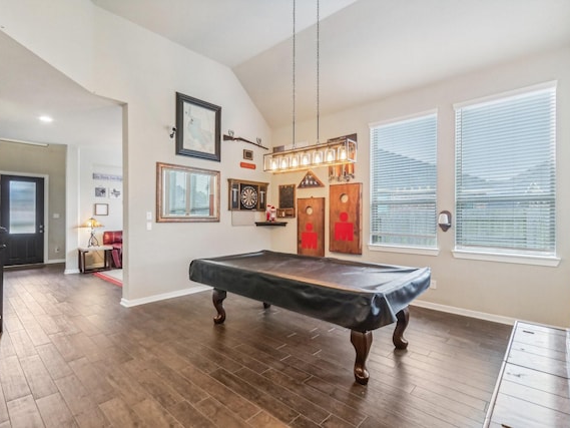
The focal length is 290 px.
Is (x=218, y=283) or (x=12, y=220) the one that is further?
(x=12, y=220)

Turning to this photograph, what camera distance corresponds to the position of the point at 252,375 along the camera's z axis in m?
2.33

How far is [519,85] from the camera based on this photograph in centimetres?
340

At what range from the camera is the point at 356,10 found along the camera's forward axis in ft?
11.9

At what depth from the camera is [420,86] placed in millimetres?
4163

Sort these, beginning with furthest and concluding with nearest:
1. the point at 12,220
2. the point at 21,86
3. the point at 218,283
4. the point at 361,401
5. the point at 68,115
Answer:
the point at 12,220 → the point at 68,115 → the point at 21,86 → the point at 218,283 → the point at 361,401

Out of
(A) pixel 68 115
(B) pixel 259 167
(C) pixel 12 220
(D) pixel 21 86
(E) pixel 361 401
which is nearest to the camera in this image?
(E) pixel 361 401

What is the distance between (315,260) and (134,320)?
2.34 meters

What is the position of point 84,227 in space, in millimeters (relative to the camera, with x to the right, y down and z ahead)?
(-4676, 302, 6827)

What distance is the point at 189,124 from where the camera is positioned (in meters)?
4.80

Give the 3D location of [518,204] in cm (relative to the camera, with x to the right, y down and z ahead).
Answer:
(283, -11, 346)

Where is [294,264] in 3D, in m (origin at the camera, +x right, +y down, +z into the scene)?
(0.11, 0.59, 3.38)

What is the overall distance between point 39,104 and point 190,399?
4.65 metres

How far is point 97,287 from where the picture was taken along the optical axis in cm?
523

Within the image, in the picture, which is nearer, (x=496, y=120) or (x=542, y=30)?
(x=542, y=30)

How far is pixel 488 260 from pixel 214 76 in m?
5.10

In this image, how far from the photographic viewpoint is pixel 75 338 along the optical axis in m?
3.03

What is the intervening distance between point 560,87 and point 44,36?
5446mm

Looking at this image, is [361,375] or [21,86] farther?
[21,86]

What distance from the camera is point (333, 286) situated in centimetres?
218

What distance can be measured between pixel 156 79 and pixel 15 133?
3.82 metres

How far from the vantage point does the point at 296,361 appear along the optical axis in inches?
101

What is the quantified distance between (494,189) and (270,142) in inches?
163
